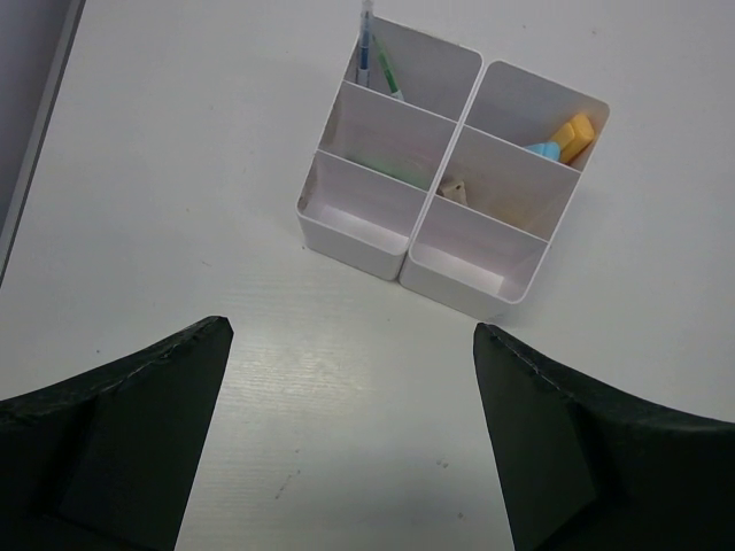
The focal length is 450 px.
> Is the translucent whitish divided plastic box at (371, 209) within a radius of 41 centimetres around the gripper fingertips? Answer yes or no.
Yes.
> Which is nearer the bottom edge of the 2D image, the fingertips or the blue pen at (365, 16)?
The fingertips.
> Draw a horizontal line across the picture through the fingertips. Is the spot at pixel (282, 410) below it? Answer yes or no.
Yes.
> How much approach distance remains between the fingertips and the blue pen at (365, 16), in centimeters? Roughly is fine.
Roughly 26 centimetres.
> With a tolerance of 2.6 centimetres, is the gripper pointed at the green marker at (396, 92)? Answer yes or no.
No.
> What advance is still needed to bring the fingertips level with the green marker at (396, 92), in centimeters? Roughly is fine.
Roughly 27 centimetres.
